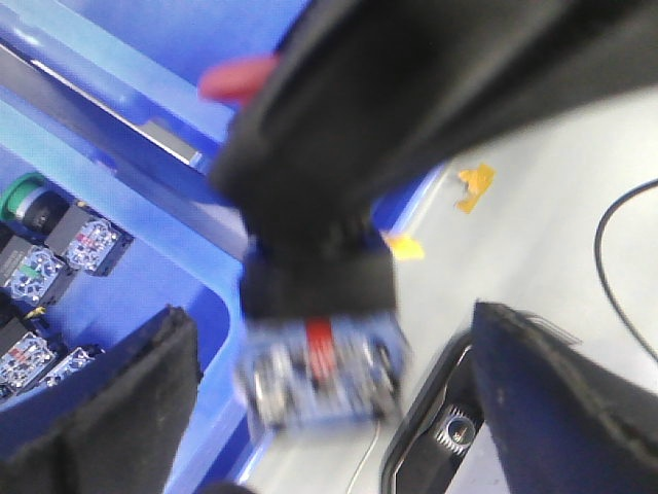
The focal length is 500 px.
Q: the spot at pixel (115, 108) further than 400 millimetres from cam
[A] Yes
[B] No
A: B
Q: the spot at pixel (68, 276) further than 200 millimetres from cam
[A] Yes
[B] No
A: A
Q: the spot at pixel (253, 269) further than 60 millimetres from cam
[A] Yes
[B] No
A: A
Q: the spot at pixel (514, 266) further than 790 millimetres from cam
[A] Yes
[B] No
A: A
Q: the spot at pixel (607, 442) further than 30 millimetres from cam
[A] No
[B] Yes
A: B
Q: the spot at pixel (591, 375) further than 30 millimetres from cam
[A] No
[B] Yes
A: B
